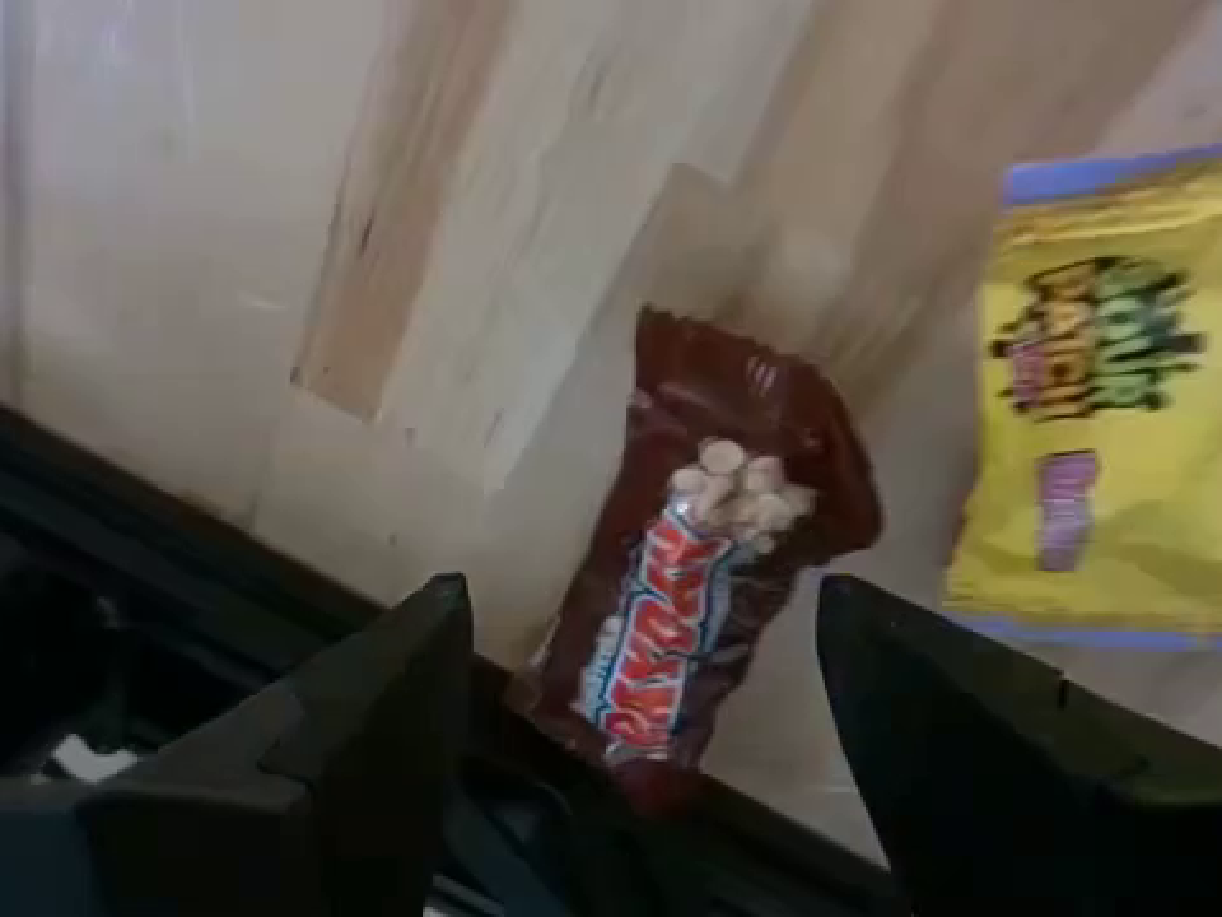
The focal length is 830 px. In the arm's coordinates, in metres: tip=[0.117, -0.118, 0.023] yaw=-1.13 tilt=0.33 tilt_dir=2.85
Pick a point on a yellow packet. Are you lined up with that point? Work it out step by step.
Yellow packet: pixel (1172, 508)
Going straight down, the gripper lands at: (662, 545)
Error right in the image ≈ 0.066 m
Error up in the image ≈ 0.013 m
Image right, in the arm's axes = (cos(yaw), sin(yaw)) = (cos(-1.13), sin(-1.13)) = (0.427, -0.904)
Image up, in the arm's axes = (-sin(yaw), cos(yaw)) = (0.904, 0.427)
Move = error right × image right + error up × image up = 0.066 × (0.427, -0.904) + 0.013 × (0.904, 0.427) = (0.040, -0.054) m
Target = tip + move = (0.117, -0.118) + (0.040, -0.054) = (0.157, -0.172) m
Distance to move = √(0.040² + (-0.054)²) = 0.067 m
Lined up (within 0.02 m)? 0.067 ≥ 0.02, so no
